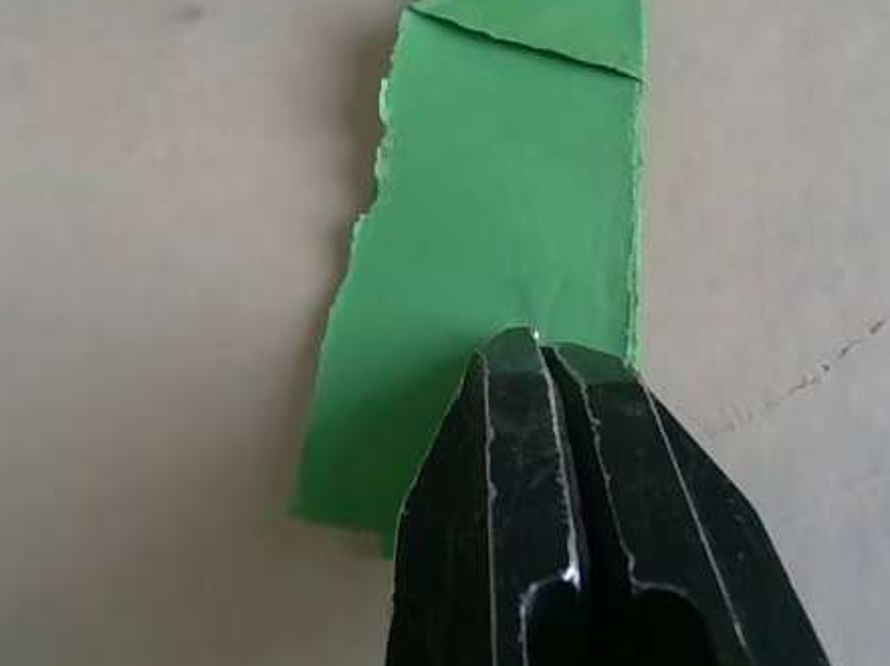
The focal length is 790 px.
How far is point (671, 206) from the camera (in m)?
0.118
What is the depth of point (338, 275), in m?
0.108
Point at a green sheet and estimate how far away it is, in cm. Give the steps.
Pixel: (501, 225)
Edge pixels: (378, 156), (638, 216)
Apparent size = sqrt((638 - 378)**2 + (216 - 156)**2) = 267 px
Physical size ~ 3.9 cm
Distance = focal length * physical size / apparent size = 790 * 3.9 / 267 = 11.5 cm
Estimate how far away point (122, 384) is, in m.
0.099
